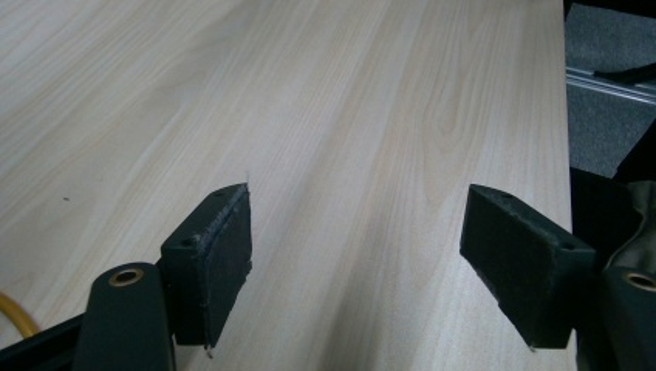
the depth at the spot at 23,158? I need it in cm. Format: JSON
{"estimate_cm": 18.5}
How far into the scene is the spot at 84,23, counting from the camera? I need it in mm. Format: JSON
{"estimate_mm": 248}
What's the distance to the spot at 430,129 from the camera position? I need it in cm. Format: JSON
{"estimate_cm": 20.1}
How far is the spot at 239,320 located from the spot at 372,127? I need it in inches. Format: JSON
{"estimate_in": 5.0}
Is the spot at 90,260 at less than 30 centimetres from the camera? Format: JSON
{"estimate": true}
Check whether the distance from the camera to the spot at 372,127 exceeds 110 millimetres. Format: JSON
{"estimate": true}
